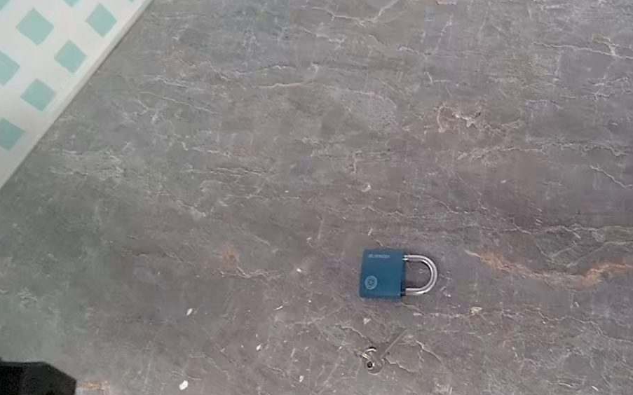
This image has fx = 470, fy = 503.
> What distance is the loose key at pixel (380, 351) from the camera at, in m?
roughly 0.362 m
> The spot at (356, 122) and the spot at (23, 115): which is further from the camera?
the spot at (23, 115)
> Which of these is closer to the viewer: the spot at (345, 28) or the spot at (486, 80)?
the spot at (486, 80)
> what is distance between the spot at (466, 119) and the loose key at pixel (380, 351)
[m]
roughly 0.207 m
> In this picture, how far from the camera is the spot at (466, 119), in m?
roughly 0.415 m
